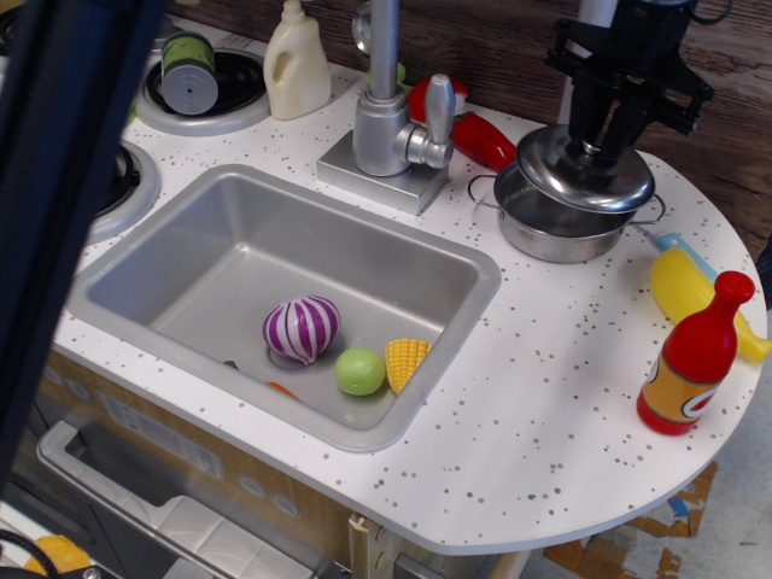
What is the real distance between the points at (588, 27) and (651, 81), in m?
0.056
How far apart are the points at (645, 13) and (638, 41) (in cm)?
1.6
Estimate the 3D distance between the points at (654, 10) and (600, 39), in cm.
4.7
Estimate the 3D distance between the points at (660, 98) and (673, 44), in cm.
3.1
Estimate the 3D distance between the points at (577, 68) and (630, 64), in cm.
4.0
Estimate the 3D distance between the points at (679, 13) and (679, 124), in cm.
6.0
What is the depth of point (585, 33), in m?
0.434
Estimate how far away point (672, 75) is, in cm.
41.2
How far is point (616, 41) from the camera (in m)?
0.411
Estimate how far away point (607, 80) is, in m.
0.437
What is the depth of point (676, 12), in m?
0.394
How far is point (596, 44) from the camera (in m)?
0.428
